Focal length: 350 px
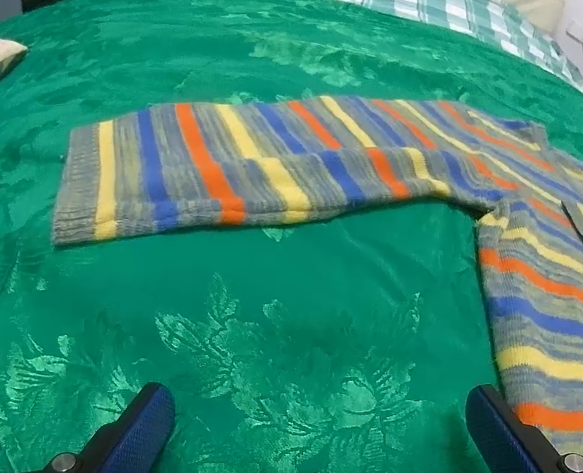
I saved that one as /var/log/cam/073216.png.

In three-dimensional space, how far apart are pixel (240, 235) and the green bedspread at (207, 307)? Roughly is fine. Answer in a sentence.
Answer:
Taking depth into account, pixel (240, 235) and the green bedspread at (207, 307) are 0.04 meters apart.
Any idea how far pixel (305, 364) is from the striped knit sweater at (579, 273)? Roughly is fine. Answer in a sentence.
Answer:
In the real scene, pixel (305, 364) and the striped knit sweater at (579, 273) are separated by 0.17 meters, point to point.
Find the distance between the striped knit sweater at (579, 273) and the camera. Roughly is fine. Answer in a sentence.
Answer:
The camera sees the striped knit sweater at (579, 273) at a depth of 0.16 meters.
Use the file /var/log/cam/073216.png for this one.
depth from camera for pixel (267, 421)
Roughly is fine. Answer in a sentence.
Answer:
Pixel (267, 421) is at a depth of 0.10 meters.
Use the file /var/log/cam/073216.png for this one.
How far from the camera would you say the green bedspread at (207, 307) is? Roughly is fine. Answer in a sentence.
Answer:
Looking through the camera, the green bedspread at (207, 307) is about 0.12 meters away.
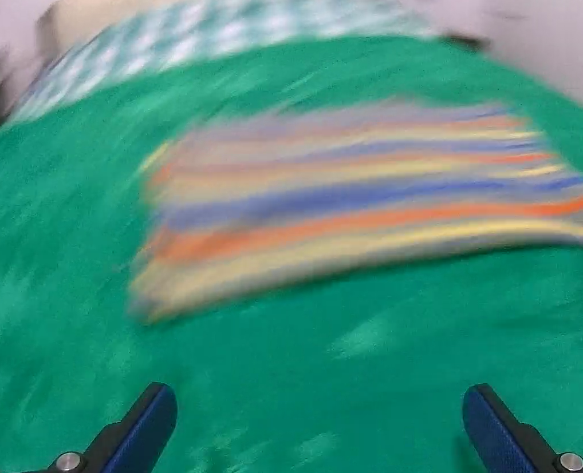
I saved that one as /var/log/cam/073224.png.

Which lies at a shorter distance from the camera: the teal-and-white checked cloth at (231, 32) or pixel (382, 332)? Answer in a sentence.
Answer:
Between the teal-and-white checked cloth at (231, 32) and pixel (382, 332), the one that comes first in depth is pixel (382, 332).
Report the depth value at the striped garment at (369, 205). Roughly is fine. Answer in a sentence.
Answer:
The striped garment at (369, 205) is at a depth of 0.23 meters.
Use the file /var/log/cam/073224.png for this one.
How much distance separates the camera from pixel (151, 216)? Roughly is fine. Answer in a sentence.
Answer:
Pixel (151, 216) lies at roughly 0.25 meters from the camera.
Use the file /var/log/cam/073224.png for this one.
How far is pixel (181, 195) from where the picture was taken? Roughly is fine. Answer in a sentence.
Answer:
Pixel (181, 195) has a depth from the camera of 0.25 meters.
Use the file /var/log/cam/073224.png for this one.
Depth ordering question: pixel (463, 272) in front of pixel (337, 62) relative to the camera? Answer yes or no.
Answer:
yes
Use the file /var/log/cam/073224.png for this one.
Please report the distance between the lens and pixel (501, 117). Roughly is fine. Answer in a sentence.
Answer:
The photo places pixel (501, 117) at a depth of 0.34 meters.
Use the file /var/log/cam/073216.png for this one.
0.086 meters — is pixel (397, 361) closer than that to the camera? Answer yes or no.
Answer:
no
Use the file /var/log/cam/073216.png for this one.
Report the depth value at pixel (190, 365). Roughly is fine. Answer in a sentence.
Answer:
The depth of pixel (190, 365) is 0.10 meters.
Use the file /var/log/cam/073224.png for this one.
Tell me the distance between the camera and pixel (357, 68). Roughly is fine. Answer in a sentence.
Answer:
From the lens, pixel (357, 68) is about 0.54 meters away.
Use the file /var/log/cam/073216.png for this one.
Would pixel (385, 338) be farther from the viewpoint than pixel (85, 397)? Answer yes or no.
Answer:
yes
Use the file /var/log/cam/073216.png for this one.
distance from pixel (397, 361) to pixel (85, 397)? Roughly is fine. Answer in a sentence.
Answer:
The distance separating pixel (397, 361) and pixel (85, 397) is roughly 0.11 meters.
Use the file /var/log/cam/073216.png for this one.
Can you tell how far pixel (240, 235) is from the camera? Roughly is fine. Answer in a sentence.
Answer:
Seen from the camera, pixel (240, 235) lies at a depth of 0.14 meters.
